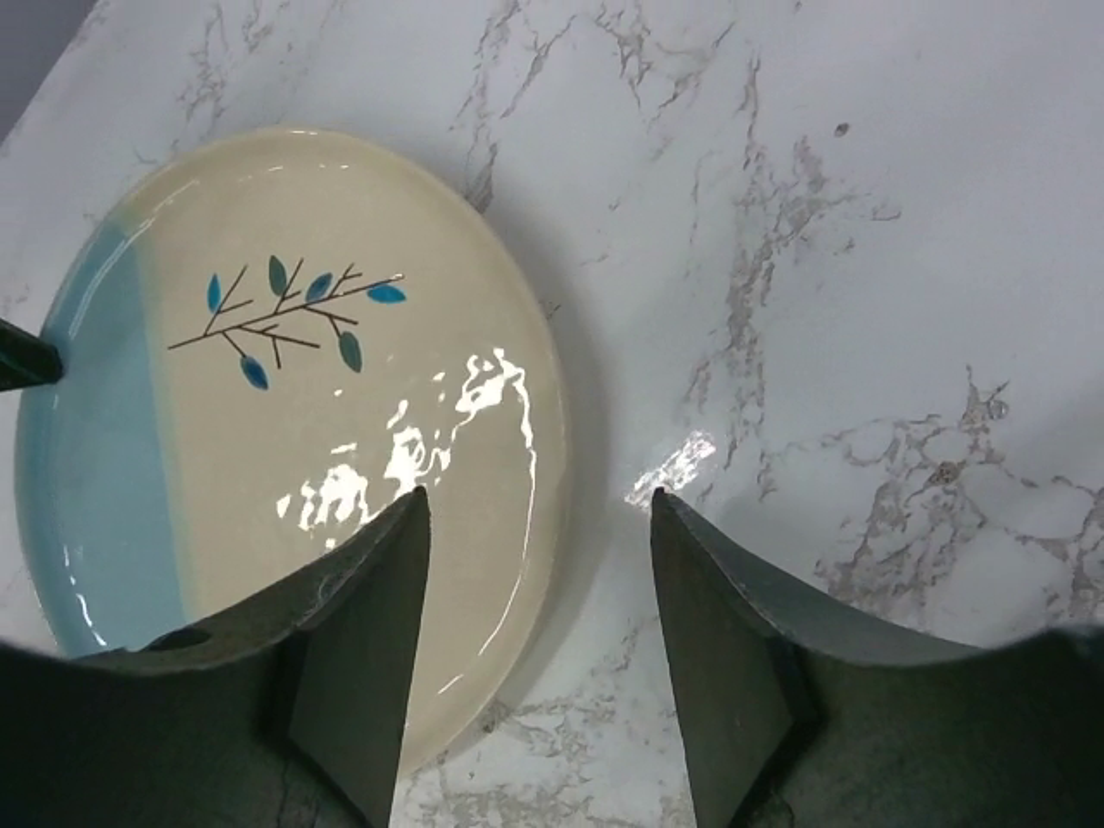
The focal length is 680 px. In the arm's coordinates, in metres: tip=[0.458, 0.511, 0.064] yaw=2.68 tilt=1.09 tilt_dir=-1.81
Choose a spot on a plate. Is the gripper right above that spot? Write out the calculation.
Plate: pixel (297, 335)
Spot straight below the gripper: (602, 515)
Gap right in the image ≈ -0.092 m
Gap up in the image ≈ 0.057 m
Image right, in the arm's axes = (cos(yaw), sin(yaw)) = (cos(2.68), sin(2.68)) = (-0.895, 0.445)
Image up, in the arm's axes = (-sin(yaw), cos(yaw)) = (-0.445, -0.895)
Move = gap right · image right + gap up · image up = -0.092 · (-0.895, 0.445) + 0.057 · (-0.445, -0.895) = (0.057, -0.092) m
Goal = tip + move = (0.458, 0.511) + (0.057, -0.092) = (0.515, 0.419) m
Length of the move = √(0.057² + (-0.092)²) = 0.108 m
Lined up (within 0.02 m)? 0.108 ≥ 0.02, so no
